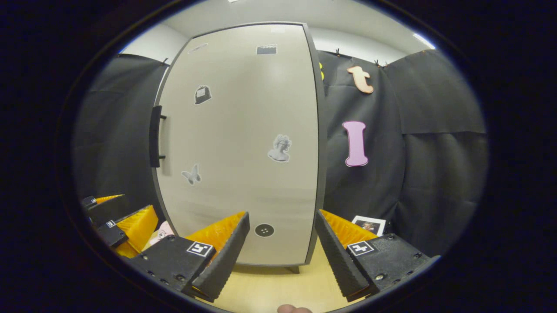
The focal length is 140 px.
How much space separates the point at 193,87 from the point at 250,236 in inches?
14.96

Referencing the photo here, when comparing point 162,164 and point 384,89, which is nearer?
point 162,164

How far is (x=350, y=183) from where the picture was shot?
0.797 m

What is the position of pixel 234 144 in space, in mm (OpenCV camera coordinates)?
(-79, -29, 231)

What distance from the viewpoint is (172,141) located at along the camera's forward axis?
0.222 metres

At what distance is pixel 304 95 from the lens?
22.4cm

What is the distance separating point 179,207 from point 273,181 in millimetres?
231

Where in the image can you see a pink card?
[161,232]

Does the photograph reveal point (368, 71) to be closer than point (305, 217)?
No

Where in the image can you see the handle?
(155, 137)

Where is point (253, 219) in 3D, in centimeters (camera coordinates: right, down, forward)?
(-5.1, 13.3, 24.8)

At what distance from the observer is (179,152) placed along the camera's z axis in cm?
22.6

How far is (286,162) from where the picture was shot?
23.7 cm

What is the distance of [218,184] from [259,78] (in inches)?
9.34

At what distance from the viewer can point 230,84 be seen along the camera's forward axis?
0.217 metres

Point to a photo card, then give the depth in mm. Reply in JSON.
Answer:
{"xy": [369, 225], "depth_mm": 438}

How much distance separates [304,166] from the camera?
23.9 centimetres

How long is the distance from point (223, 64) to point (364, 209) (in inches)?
44.44

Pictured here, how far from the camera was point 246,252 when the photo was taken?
10.24 inches

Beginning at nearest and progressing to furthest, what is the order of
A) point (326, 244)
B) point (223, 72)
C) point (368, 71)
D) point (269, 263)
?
1. point (326, 244)
2. point (223, 72)
3. point (269, 263)
4. point (368, 71)
